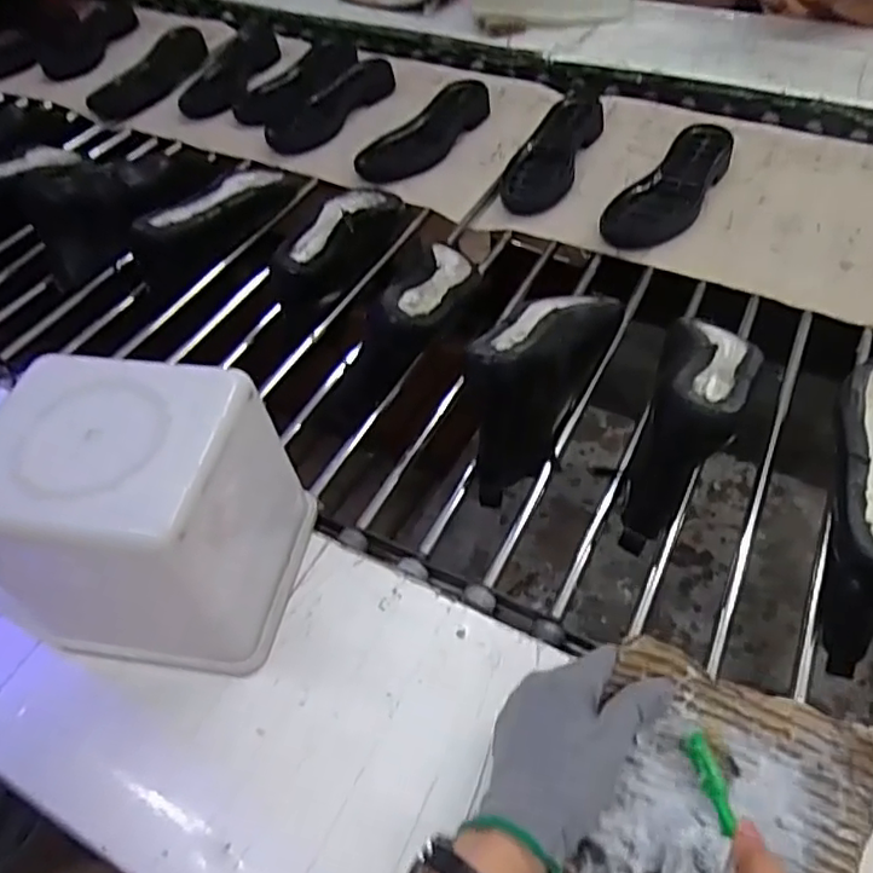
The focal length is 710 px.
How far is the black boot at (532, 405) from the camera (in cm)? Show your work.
Edge pixels: (590, 295), (481, 504)
True span ≈ 20.6 cm
Span in the image = √((590 − 481)² + (504 − 295)²) = 236 px
Distance = focal length × true span / span in the image = 710 × 20.6 / 236 = 62.0 cm
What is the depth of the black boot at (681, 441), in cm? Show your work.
Edge pixels: (721, 326), (639, 555)
True span ≈ 19.7 cm
Span in the image = √((721 − 639)² + (555 − 326)²) = 243 px
Distance = focal length × true span / span in the image = 710 × 19.7 / 243 = 57.6 cm
